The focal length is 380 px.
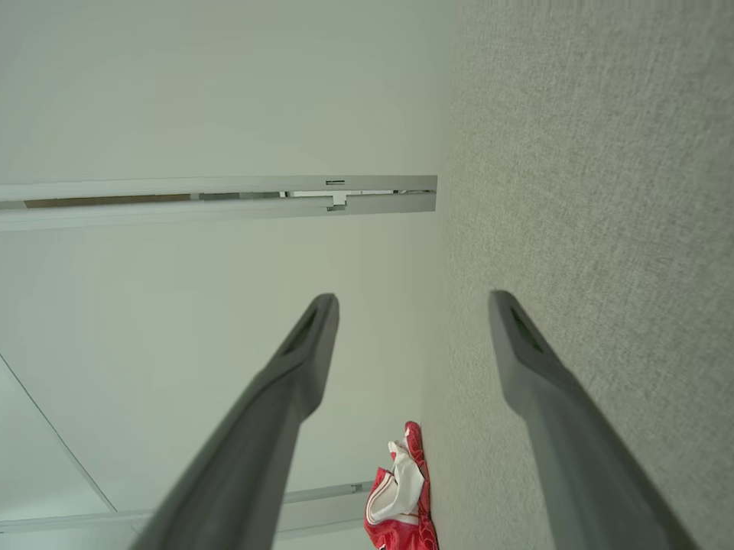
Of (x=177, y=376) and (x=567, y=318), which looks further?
(x=177, y=376)

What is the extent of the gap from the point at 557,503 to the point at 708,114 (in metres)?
0.119

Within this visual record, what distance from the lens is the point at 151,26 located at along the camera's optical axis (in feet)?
1.913

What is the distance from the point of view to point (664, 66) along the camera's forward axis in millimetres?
114

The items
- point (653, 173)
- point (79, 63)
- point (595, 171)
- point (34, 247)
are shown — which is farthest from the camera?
point (34, 247)

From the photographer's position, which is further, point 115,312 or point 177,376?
point 177,376

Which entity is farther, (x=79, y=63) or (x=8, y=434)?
(x=8, y=434)

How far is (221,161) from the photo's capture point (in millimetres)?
694

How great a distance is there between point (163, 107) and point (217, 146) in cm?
9.8

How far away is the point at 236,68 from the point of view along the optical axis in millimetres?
620

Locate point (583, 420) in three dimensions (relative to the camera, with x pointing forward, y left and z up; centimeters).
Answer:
(6.5, -3.9, -2.7)

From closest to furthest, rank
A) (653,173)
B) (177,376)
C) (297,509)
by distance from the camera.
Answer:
(653,173) → (177,376) → (297,509)

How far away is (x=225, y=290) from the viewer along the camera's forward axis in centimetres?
80.4

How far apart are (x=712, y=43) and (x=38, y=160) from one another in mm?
882

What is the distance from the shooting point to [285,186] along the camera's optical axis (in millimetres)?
726

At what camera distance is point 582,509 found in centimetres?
5.6

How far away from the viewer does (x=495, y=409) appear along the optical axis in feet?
0.868

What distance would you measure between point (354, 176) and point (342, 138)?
7.4cm

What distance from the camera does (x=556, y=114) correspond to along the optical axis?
0.172m

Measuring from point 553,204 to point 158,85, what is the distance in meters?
0.675

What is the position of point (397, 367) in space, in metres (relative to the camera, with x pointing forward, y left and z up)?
(0.990, -0.084, -0.243)

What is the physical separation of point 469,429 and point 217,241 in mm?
599

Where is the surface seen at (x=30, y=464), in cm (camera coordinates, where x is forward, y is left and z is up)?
(99.9, 86.2, -48.8)
